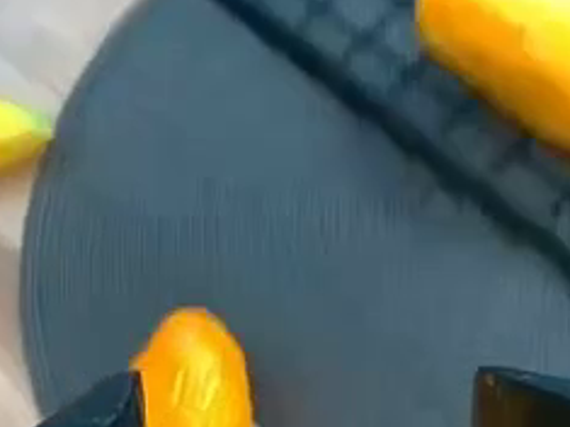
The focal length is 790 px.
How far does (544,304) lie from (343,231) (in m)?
0.08

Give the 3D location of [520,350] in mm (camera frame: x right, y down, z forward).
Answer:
(87, 51, 293)

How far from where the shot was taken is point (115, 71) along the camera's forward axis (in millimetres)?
390

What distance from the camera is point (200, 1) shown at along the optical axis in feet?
1.30

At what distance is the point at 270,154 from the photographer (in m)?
0.35

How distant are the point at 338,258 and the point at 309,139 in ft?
0.19

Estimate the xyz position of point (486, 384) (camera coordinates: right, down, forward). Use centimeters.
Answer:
(2.6, 2.2, 10.2)

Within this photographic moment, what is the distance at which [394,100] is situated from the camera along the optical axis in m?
0.35

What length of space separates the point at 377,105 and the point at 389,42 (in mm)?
32

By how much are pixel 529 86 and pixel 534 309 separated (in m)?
0.08

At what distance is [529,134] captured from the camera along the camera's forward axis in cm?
32.7

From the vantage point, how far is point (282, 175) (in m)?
0.34

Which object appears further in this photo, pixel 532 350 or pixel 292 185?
pixel 292 185

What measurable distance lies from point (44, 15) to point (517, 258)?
0.892ft

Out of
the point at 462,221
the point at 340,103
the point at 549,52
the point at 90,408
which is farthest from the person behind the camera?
the point at 340,103

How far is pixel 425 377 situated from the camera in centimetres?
29.7

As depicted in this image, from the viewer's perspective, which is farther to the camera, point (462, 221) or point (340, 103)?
point (340, 103)

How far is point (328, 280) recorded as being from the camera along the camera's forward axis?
0.32 m

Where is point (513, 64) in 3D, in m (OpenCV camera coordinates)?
(0.083, -0.054, 0.295)

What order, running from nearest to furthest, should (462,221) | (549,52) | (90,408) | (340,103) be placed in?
1. (90,408)
2. (549,52)
3. (462,221)
4. (340,103)

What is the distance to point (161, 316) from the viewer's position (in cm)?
33.1

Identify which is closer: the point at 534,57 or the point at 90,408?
the point at 90,408
